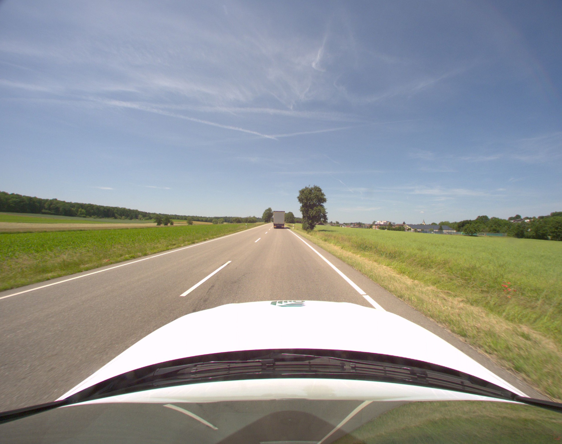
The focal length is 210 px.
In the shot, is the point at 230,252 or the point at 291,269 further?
the point at 230,252

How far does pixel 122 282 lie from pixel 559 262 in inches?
764

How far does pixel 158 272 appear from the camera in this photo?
6.65 meters

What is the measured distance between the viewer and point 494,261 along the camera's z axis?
10378 millimetres

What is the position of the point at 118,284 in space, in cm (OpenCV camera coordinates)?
(-421, 161, 532)

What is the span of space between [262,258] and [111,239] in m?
29.4

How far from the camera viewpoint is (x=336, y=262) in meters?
7.84

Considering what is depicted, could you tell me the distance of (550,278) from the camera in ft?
20.9

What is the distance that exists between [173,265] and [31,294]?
3426mm

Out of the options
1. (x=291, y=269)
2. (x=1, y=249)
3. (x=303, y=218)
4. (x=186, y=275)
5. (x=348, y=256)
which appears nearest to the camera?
(x=186, y=275)

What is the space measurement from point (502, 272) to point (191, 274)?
10748 millimetres

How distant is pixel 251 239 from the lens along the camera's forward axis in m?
19.0

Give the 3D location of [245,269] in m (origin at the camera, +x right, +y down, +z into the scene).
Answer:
(-1.28, 1.58, 6.88)

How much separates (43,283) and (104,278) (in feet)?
4.17

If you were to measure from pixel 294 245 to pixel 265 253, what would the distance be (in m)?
3.56

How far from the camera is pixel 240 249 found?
38.7ft

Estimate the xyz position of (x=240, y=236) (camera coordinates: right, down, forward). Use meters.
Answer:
(-4.83, 1.68, 23.05)

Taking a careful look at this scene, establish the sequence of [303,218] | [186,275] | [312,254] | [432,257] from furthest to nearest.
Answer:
[303,218] → [432,257] → [312,254] → [186,275]

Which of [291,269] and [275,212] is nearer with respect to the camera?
[291,269]

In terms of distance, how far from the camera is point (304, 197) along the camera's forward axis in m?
42.6

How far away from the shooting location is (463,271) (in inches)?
322

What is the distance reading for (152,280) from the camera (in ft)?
18.8

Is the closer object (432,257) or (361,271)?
(361,271)
